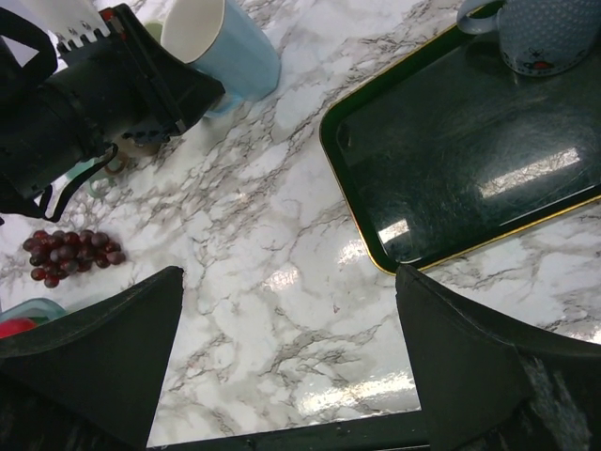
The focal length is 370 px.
With respect to the picture, does the mug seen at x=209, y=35 head down or up to reach the dark tray seen at x=454, y=152?
down
The dark tray seen at x=454, y=152: which way does the mug have to move to get there, right or left?
right
Would advancing the gripper 0.6 m along its pointing direction leave the fingertips short of the point level with the mug? Yes or no?
no
